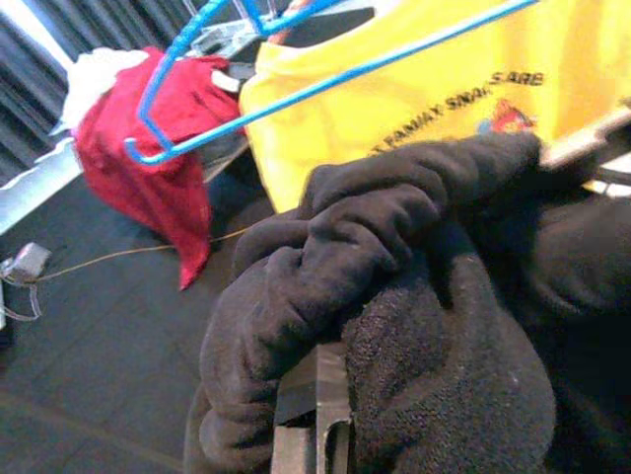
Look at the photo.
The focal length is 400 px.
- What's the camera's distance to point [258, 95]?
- Close to 34.4cm.
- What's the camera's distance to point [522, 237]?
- Close to 13.9cm.
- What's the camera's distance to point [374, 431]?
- Close to 7.0cm.
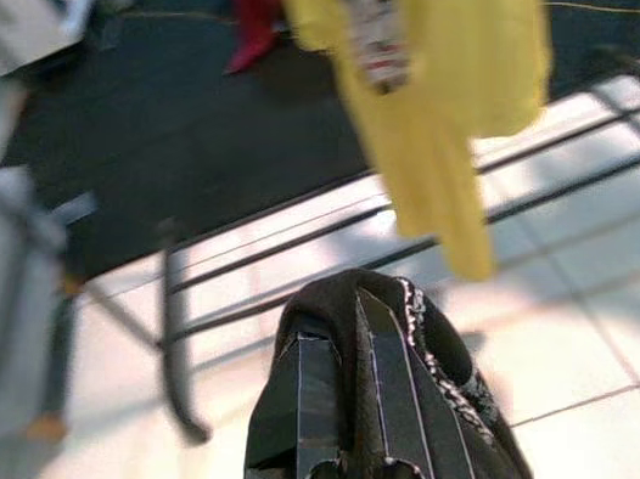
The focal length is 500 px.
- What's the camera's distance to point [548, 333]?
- Close to 75.2cm.
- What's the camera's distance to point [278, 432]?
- Close to 7.0cm.
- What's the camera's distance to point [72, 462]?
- Close to 86.0cm.
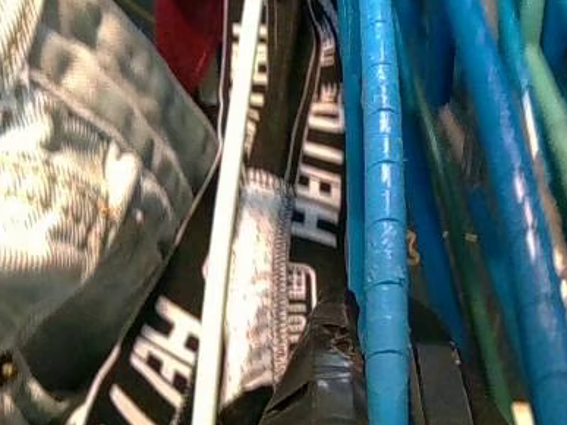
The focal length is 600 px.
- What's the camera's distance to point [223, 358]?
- Close to 12.1cm.
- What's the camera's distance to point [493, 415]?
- Close to 6.9cm.
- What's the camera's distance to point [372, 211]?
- Close to 9.0cm.
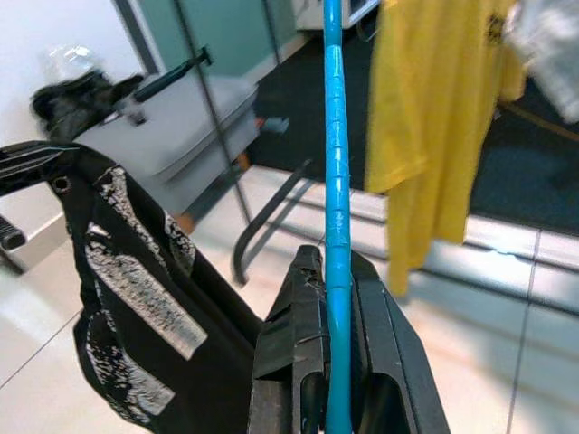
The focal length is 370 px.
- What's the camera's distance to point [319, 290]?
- Close to 7.7cm.
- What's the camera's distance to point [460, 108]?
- Close to 56.2cm.
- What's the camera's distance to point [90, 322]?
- Close to 34.8cm.
